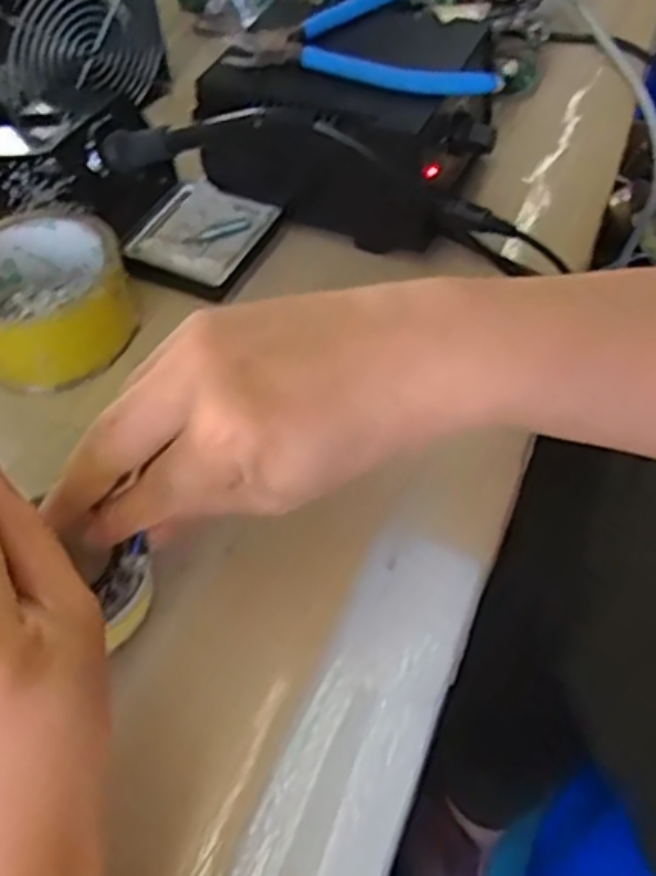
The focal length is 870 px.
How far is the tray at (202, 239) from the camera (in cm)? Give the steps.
Edges: (124, 259), (281, 214)
Physical size ~ 9.2 cm
Size in the image = sqrt((281 - 124)**2 + (259 - 214)**2) = 163 px
Depth = focal length * physical size / size in the image = 870 * 9.2 / 163 = 49.1 cm
